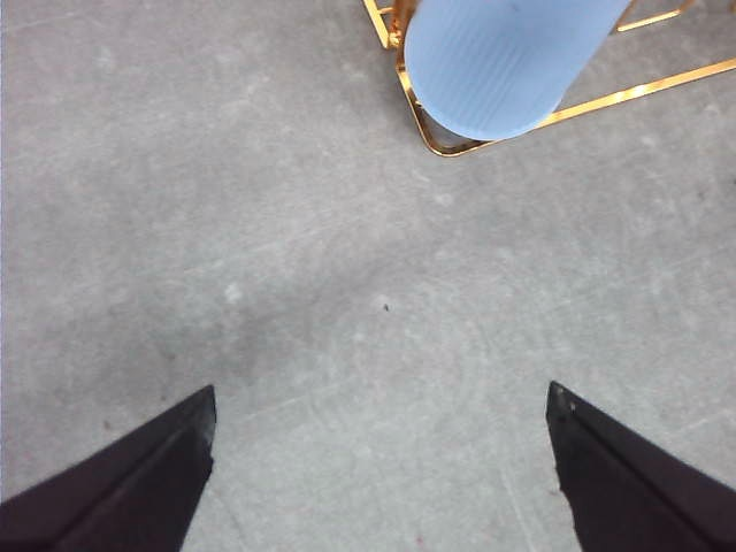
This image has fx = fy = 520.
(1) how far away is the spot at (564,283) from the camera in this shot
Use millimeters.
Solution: 287 millimeters
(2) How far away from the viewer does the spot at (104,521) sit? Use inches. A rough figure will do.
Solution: 3 inches
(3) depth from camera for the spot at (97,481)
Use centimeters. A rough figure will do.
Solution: 8 centimeters
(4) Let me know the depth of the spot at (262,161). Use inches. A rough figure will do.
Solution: 12 inches
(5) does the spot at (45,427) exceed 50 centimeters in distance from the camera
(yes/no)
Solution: No
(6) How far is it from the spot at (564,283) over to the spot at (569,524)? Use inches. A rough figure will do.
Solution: 5 inches
